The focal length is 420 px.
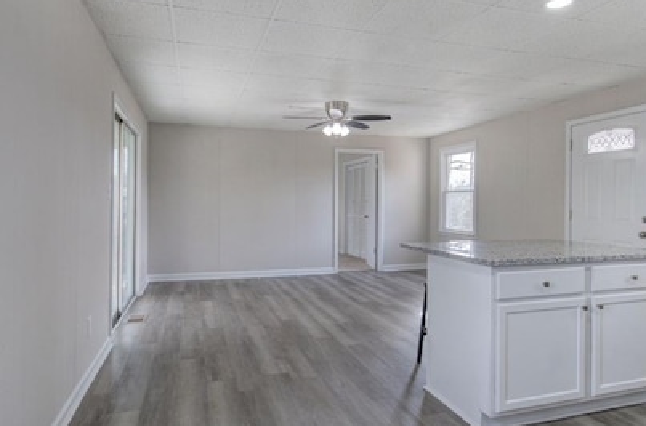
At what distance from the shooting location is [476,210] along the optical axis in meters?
6.24

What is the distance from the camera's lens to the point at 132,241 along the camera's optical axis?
5064 millimetres

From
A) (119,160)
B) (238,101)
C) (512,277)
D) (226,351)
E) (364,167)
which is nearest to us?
(512,277)

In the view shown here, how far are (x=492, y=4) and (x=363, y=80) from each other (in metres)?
1.72

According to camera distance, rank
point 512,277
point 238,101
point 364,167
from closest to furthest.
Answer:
point 512,277, point 238,101, point 364,167

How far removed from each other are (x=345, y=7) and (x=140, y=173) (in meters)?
3.70

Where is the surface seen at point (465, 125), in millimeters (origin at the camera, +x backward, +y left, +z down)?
(-6321, -2160, -1317)

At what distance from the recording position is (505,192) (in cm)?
568

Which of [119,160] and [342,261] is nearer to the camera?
[119,160]

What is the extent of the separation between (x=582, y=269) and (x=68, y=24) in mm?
3080

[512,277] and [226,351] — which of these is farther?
[226,351]

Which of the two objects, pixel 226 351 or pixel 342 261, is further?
pixel 342 261

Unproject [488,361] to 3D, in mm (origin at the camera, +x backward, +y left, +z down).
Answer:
(-2171, -851, 760)

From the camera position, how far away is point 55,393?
215 cm

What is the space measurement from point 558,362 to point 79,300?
276 cm

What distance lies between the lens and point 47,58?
2.02 m

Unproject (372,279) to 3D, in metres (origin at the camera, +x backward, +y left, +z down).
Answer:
(-6.54, -0.78, 1.02)

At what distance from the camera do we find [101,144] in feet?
10.2

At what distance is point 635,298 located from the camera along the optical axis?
238cm

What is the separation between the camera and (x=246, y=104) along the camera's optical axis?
513 centimetres

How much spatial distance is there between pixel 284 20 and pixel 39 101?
5.09ft

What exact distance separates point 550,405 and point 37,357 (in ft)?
8.38

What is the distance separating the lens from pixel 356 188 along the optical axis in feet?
28.4
